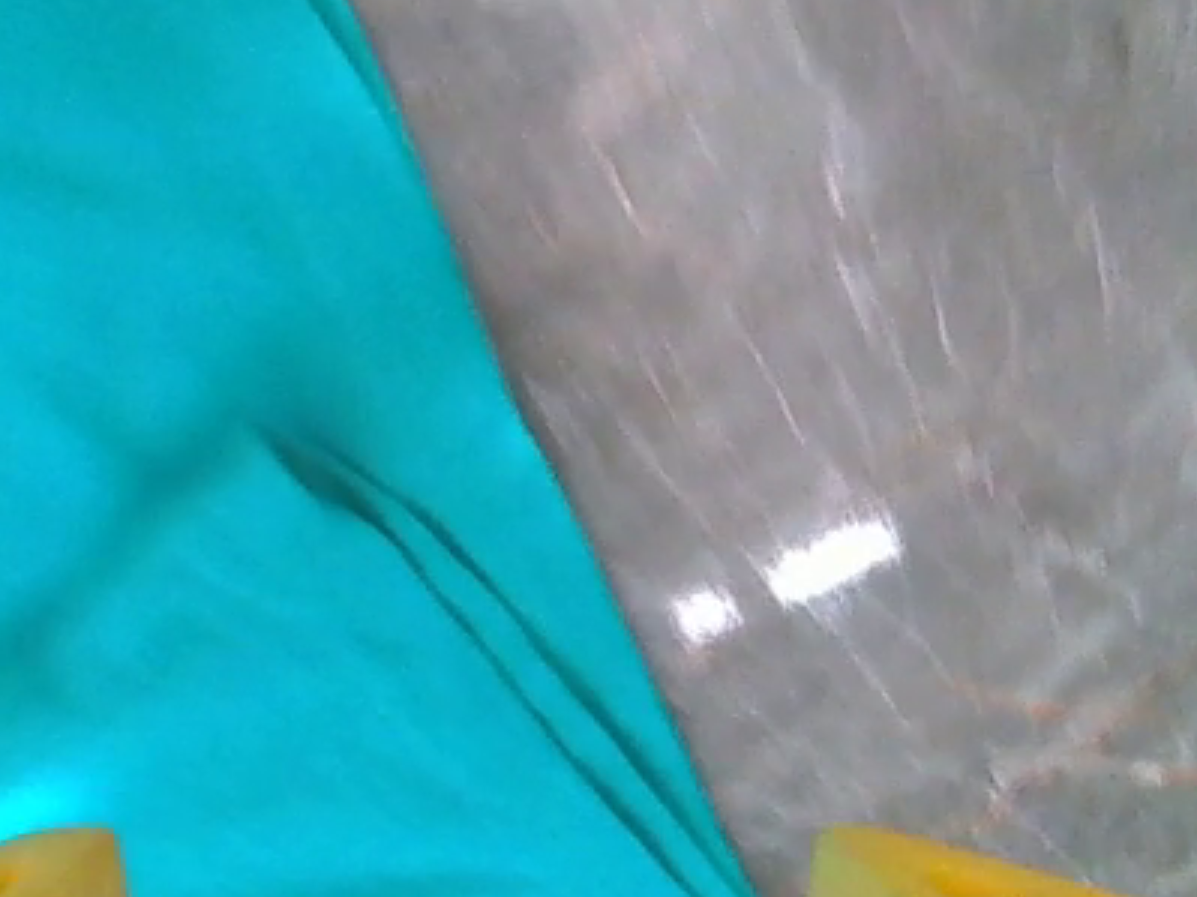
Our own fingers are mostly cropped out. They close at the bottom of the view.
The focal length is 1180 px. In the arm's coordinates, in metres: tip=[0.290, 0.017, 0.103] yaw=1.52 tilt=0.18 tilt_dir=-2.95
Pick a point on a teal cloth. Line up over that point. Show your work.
Teal cloth: pixel (7, 433)
Going straight down, the gripper lands at: (490, 512)
Gap right in the picture: about -0.071 m
Gap up in the picture: about 0.013 m
Picture right, in the arm's axes = (cos(yaw), sin(yaw)) = (cos(1.52), sin(1.52)) = (0.051, 0.999)
Picture up, in the arm's axes = (-sin(yaw), cos(yaw)) = (-0.999, 0.051)
Move = gap right * picture right + gap up * picture up = -0.071 * (0.051, 0.999) + 0.013 * (-0.999, 0.051) = (-0.017, -0.070) m
Goal = tip + move = (0.290, 0.017) + (-0.017, -0.070) = (0.273, -0.053) m
Distance to move = sqrt((-0.017)^2 + (-0.070)^2) = 0.072 m
Lined up already (within 0.02 m)? 0.072 >= 0.02, so no
